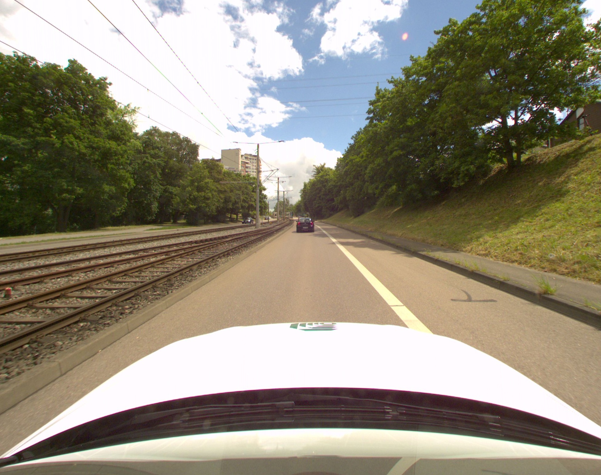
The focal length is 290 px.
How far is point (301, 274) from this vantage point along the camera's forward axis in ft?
24.9

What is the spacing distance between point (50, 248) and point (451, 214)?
2226cm

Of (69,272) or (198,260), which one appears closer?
(69,272)

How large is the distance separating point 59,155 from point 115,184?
18.8 ft

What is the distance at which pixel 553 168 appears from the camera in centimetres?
1308

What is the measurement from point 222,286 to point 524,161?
1909cm

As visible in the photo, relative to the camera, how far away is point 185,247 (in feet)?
49.6

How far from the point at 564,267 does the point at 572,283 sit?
3.62 ft

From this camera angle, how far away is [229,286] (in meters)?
6.45

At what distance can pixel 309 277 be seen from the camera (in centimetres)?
728

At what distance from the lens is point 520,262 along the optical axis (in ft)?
23.9

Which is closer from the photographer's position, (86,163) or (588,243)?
(588,243)

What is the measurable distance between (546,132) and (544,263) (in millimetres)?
12627

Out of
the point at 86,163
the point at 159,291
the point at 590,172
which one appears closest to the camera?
the point at 159,291

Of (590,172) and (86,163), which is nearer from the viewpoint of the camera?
(590,172)

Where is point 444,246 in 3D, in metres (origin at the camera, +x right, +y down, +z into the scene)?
(5.86, 0.36, 11.49)

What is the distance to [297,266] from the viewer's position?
8.74 m

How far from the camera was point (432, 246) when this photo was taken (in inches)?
465

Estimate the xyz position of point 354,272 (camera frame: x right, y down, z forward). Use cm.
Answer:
(146, 90, 769)

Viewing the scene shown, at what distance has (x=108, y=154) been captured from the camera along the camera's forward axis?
29.4m

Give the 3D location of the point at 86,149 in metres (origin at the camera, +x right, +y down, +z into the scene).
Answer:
(-21.09, -8.56, 28.20)

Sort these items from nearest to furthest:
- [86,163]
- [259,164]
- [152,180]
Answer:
[86,163] → [259,164] → [152,180]

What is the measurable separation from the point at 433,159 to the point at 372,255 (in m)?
13.8
